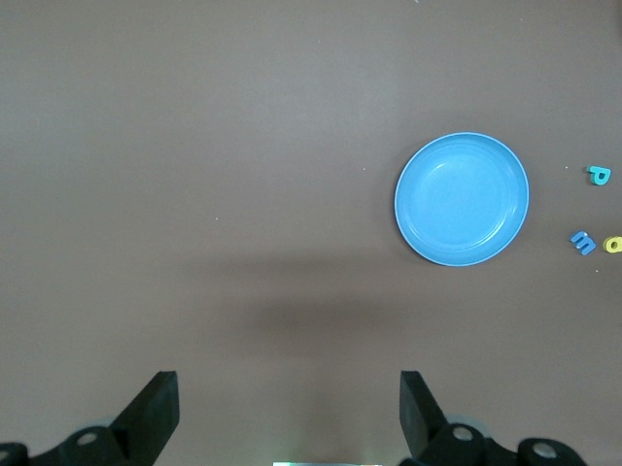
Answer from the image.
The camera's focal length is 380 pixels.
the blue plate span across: 193 mm.
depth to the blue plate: 565 mm.
